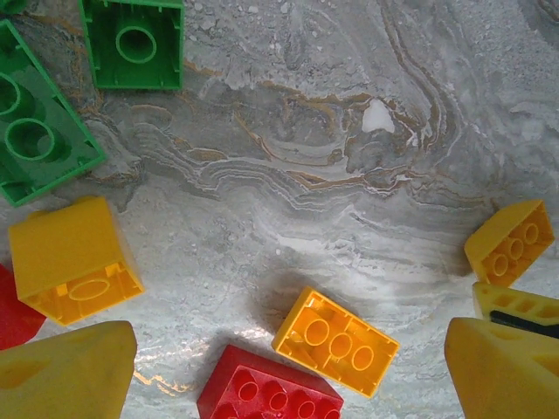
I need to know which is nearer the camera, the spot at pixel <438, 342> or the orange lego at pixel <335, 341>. orange lego at pixel <335, 341>
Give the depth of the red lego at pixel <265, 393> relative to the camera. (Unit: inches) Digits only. 6.0
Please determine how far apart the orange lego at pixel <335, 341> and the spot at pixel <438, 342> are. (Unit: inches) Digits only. 3.7
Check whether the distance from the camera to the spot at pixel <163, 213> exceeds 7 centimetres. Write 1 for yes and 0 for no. 1
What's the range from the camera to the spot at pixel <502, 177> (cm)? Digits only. 22.9
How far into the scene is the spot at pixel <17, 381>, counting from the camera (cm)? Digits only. 7.2
